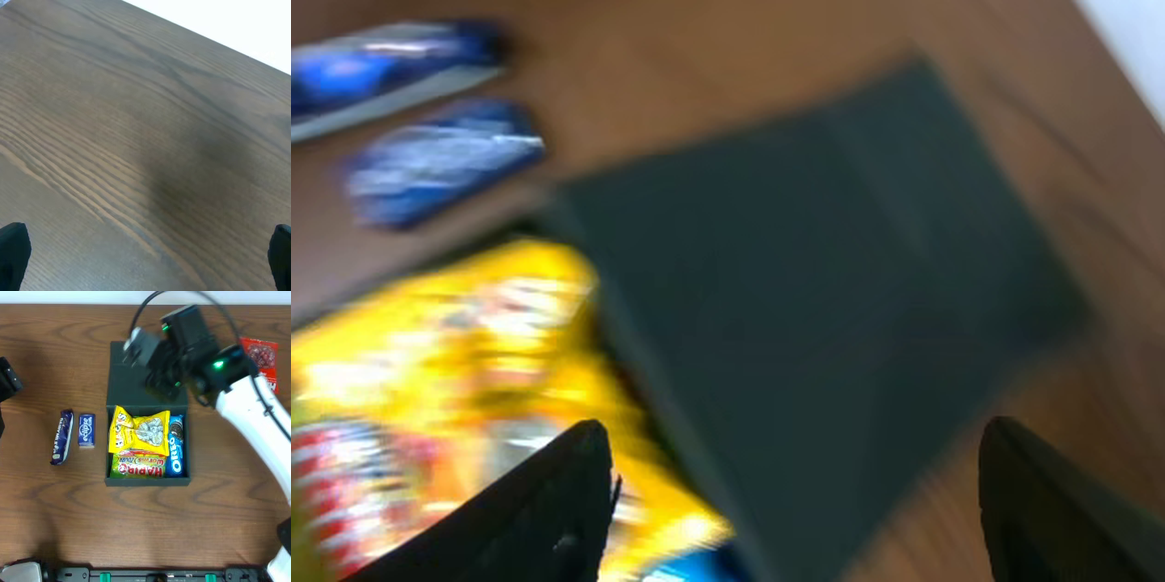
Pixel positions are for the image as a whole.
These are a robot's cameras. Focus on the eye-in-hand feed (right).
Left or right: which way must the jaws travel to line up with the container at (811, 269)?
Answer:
Right.
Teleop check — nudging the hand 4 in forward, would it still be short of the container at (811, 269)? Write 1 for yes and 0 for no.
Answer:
1
